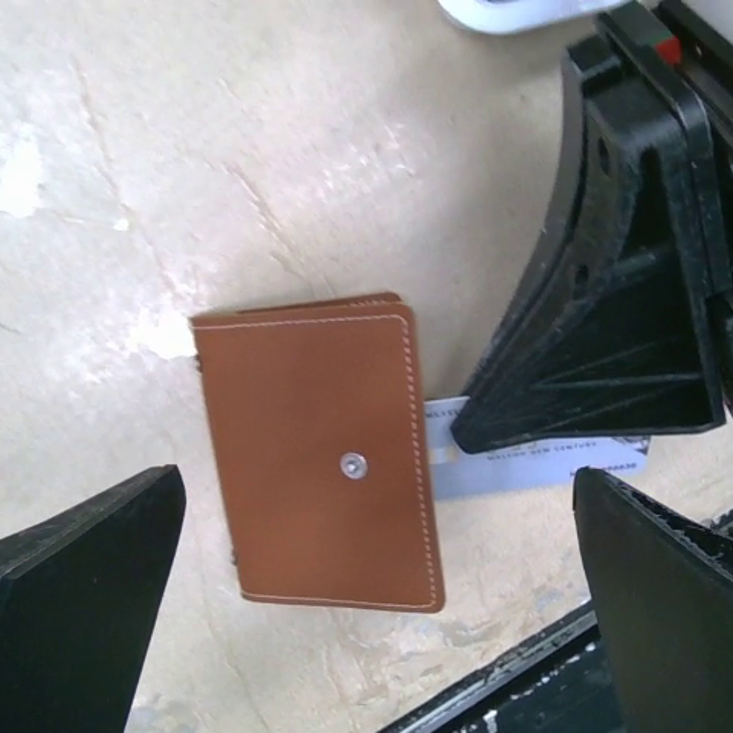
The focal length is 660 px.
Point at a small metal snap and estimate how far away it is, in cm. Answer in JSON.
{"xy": [353, 461], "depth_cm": 21.9}
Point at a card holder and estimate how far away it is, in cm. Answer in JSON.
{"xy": [312, 381], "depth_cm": 21.5}
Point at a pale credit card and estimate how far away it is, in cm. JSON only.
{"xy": [532, 464], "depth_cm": 24.2}
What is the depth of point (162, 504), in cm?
13.5
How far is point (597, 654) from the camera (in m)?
0.274
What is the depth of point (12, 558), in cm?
9.1
